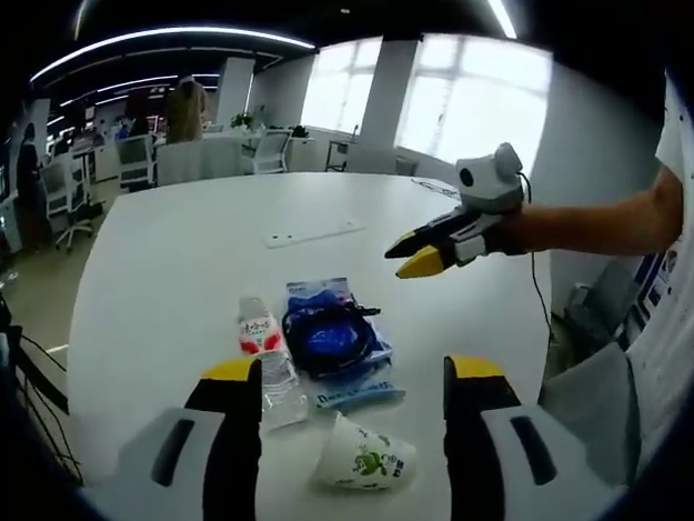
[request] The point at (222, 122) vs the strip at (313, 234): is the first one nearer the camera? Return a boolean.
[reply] False
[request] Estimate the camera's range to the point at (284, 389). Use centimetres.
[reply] 21.1
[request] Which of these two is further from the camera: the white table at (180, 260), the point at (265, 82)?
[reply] point at (265, 82)
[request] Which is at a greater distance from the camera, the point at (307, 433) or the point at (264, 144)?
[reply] point at (264, 144)
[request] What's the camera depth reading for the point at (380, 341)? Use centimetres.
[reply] 29.7
